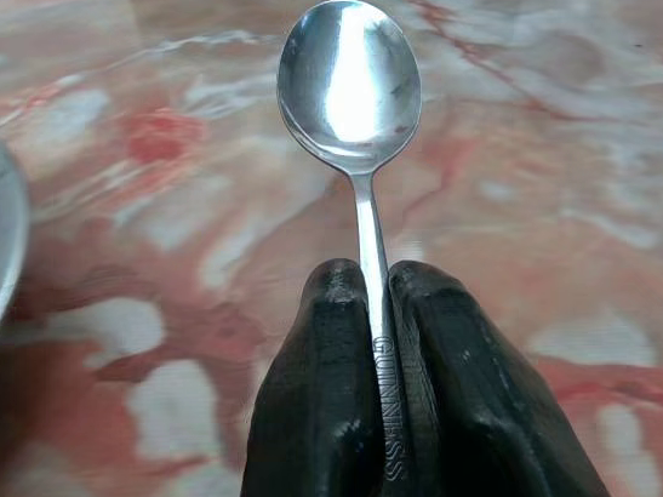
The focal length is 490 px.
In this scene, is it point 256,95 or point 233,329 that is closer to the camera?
point 233,329

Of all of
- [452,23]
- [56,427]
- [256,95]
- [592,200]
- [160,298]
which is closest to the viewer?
[56,427]

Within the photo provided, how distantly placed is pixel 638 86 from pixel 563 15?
97 mm

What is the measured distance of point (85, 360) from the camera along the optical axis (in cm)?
13.8

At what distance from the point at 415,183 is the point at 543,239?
5.2 cm

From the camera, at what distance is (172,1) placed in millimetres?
342

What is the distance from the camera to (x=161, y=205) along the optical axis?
18.6cm

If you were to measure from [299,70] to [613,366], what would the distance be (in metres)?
0.121

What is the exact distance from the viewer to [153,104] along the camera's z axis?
0.784ft

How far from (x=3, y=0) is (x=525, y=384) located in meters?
0.438

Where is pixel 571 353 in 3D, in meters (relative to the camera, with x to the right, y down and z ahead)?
(0.069, 0.030, 0.141)

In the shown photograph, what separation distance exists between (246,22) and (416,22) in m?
0.109

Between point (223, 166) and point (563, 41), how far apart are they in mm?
220

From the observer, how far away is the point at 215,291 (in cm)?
15.6

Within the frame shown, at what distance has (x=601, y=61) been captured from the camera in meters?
0.271

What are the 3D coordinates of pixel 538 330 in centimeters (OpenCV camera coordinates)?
(6.1, 2.4, 14.5)

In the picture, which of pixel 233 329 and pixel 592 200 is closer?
pixel 233 329

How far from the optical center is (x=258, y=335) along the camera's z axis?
143 millimetres

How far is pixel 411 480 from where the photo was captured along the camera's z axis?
71mm

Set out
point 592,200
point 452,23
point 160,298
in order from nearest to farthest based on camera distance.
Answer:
point 160,298 → point 592,200 → point 452,23

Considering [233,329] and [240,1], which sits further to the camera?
[240,1]

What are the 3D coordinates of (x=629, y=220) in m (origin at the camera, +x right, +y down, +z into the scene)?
(0.109, -0.011, 0.180)

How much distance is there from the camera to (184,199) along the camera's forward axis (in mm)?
188
